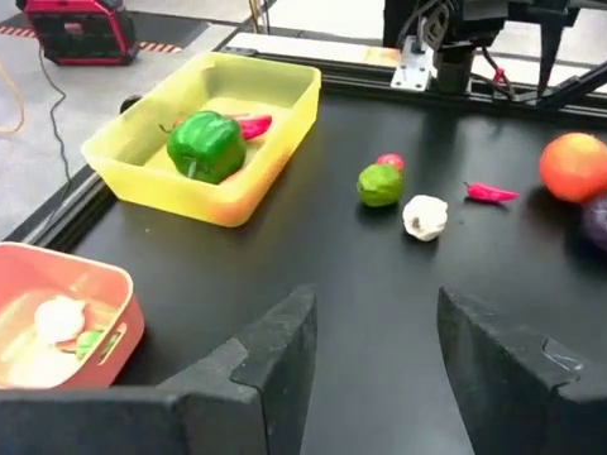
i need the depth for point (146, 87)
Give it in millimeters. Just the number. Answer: 2418
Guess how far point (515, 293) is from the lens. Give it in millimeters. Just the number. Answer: 363
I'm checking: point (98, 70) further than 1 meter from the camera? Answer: yes
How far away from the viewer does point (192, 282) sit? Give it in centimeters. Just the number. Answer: 40.1
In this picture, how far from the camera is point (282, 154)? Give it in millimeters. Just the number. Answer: 490
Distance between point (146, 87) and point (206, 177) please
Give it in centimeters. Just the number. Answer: 222.9
